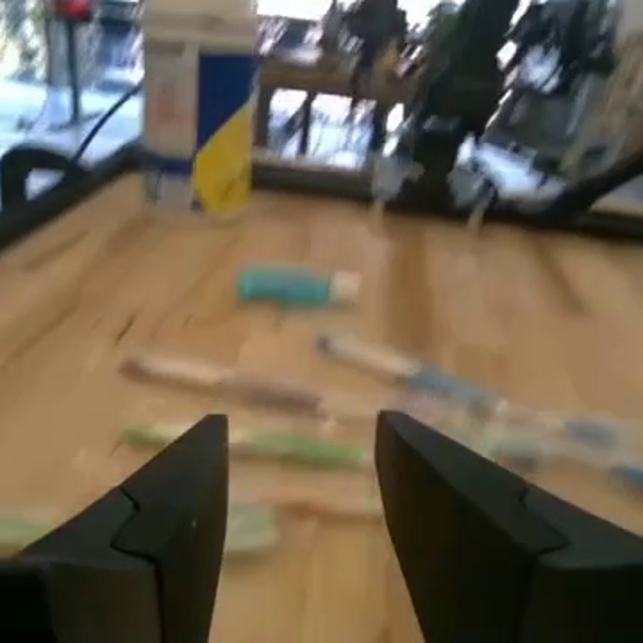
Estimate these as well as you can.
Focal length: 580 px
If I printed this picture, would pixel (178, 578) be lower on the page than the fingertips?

yes

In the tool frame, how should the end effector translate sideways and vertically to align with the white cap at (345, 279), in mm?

right by 57mm, down by 62mm

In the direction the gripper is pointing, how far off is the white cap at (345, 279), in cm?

33.3cm

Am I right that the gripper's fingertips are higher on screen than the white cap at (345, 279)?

no

